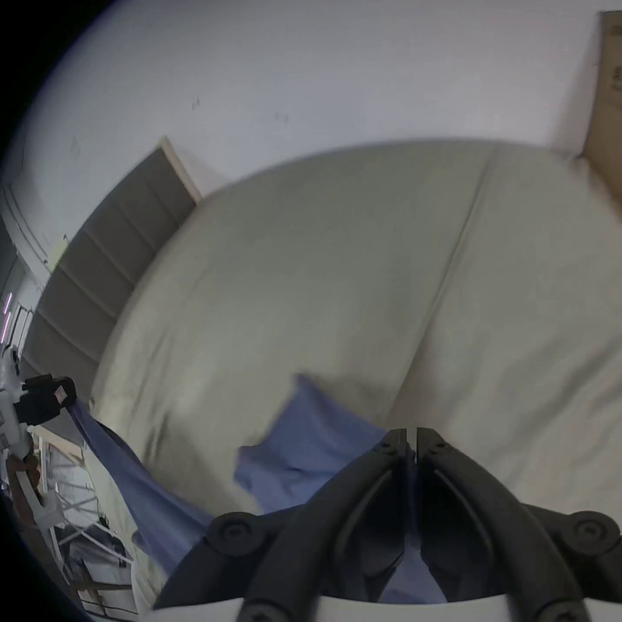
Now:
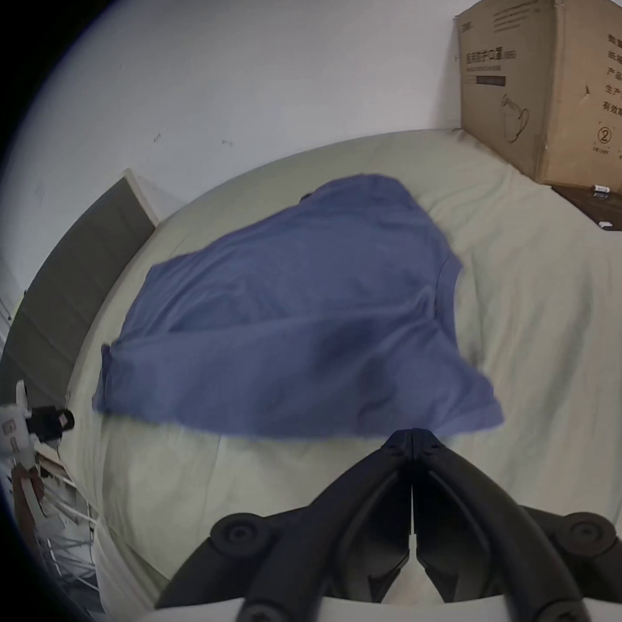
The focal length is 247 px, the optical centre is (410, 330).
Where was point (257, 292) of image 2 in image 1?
[310, 484]
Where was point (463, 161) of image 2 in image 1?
[607, 251]
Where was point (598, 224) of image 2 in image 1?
out of view
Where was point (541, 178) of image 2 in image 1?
out of view
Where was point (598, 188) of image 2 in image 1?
out of view
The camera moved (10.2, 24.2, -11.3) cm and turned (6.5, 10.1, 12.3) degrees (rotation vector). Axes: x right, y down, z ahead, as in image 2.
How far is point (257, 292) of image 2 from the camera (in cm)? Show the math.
Match in image 1: (310, 484)
Lens distortion: too large to triangulate
Estimated depth: about 27.6 cm
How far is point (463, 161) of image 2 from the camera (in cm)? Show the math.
Match in image 1: (607, 251)
Lens distortion: too large to triangulate
Estimated depth: about 47.3 cm
